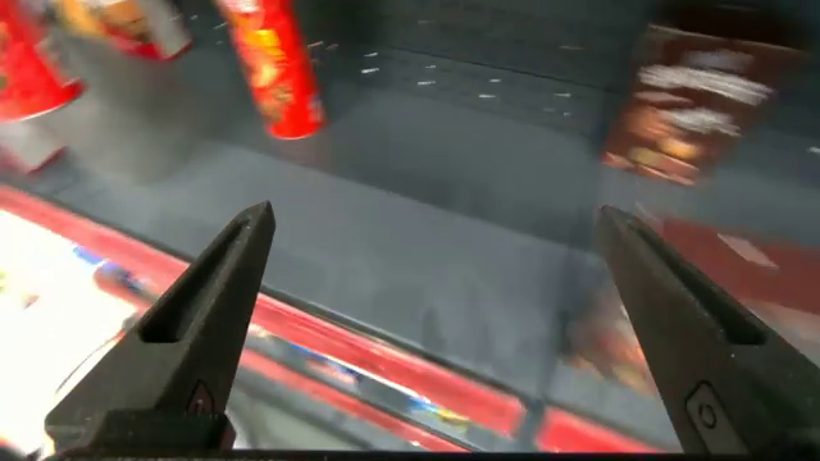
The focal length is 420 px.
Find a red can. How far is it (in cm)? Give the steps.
Location: (269, 44)
Edges: (245, 75), (306, 52)
Size in pixels = sqrt((306 - 245)**2 + (75 - 52)**2) = 65 px
Physical size ~ 6.5 cm
Depth = focal length * physical size / size in pixels = 420 * 6.5 / 65 = 42.0 cm
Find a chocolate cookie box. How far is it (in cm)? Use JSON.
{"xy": [721, 50], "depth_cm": 33.2}
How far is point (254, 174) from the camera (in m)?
0.442
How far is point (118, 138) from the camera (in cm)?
47.8
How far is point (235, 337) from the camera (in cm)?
9.3
